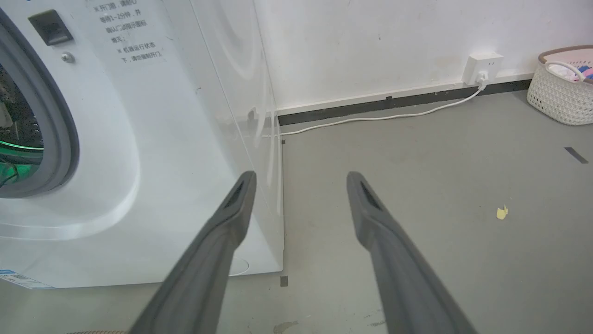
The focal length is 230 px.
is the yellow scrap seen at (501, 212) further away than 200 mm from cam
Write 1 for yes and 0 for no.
1

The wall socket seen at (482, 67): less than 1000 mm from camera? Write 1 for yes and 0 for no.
1

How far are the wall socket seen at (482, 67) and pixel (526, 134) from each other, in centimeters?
It comes to 24.5 cm.

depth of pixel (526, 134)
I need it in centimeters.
That's 65.1 cm.

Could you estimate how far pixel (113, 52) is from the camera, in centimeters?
I'd estimate 15.4 cm.

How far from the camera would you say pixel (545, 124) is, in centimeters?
66.4 cm, roughly.

